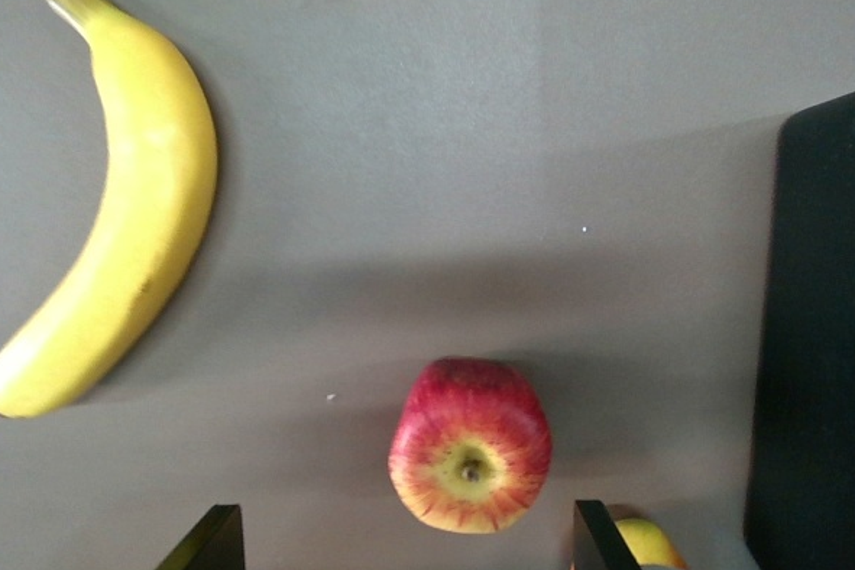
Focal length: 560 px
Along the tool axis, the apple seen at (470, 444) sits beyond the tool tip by 2 in.
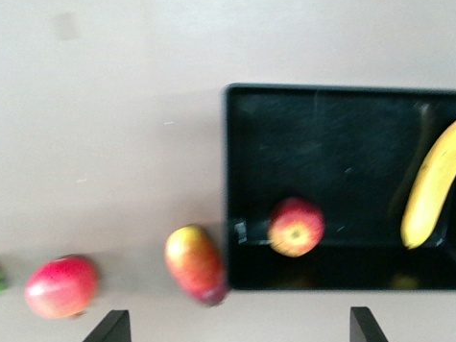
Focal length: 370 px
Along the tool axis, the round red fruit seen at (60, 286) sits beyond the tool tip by 12 in.
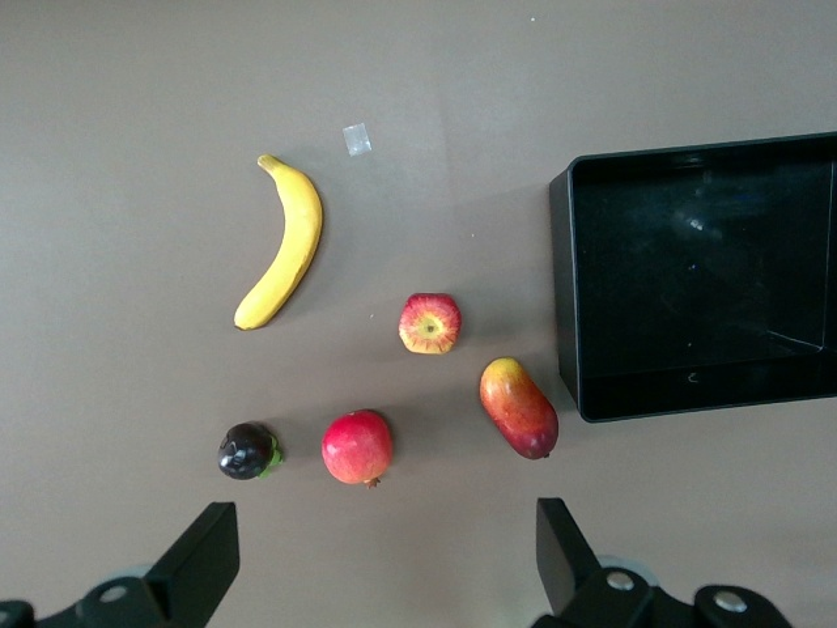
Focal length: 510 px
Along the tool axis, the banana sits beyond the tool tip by 15 in.
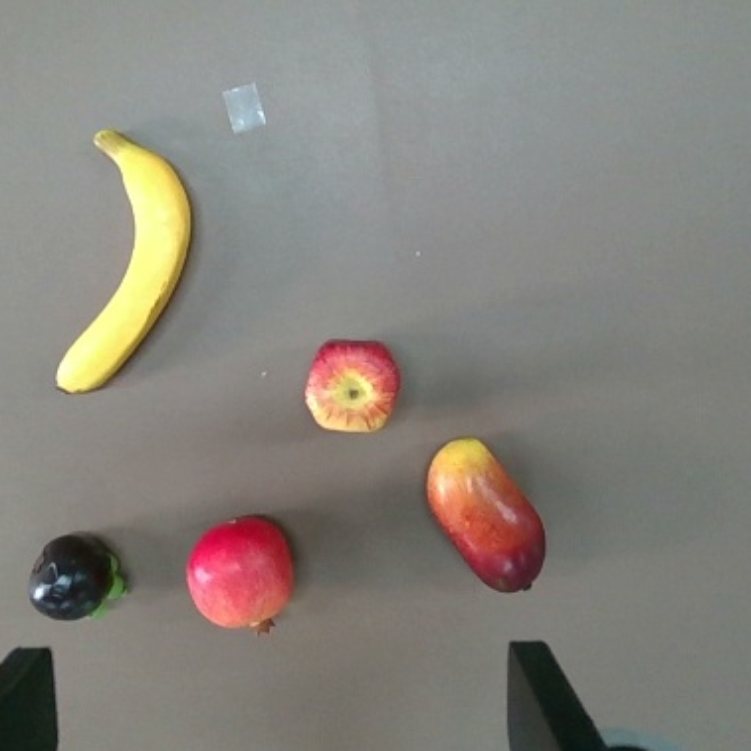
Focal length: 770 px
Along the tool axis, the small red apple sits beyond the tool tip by 14 in.
